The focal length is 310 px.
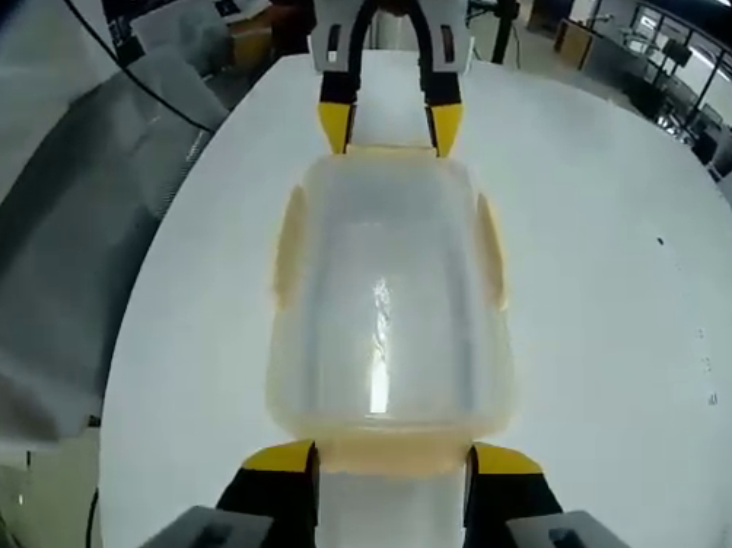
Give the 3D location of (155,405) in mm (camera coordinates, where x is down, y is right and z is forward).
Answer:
(97, -164, 179)

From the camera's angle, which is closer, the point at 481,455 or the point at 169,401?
the point at 481,455

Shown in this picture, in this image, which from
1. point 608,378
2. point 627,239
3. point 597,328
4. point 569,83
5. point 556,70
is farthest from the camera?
point 556,70

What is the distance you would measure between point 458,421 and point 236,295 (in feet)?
0.60

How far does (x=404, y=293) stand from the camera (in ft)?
0.65

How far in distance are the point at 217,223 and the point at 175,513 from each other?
25.3cm

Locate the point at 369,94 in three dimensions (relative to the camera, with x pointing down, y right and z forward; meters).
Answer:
(-0.266, 0.001, 0.397)

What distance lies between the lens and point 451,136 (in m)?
0.19

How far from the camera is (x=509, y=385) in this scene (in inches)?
7.27

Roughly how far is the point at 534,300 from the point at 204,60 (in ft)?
5.24

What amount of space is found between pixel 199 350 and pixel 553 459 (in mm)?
270

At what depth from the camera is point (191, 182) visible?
1.004 ft

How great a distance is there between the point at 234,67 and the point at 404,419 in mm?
1648

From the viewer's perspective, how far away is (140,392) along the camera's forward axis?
0.18 metres

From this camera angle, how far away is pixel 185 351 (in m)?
0.20

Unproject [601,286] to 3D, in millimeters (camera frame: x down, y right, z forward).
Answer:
(8, 217, 224)

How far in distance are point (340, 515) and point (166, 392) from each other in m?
0.15

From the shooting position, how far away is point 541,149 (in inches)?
13.07

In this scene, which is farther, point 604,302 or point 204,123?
point 204,123

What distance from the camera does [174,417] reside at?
0.17 meters

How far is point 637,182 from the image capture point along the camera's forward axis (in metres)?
0.32

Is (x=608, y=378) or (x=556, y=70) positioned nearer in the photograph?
(x=608, y=378)

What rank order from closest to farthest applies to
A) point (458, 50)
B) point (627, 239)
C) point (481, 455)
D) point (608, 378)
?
point (481, 455), point (458, 50), point (608, 378), point (627, 239)
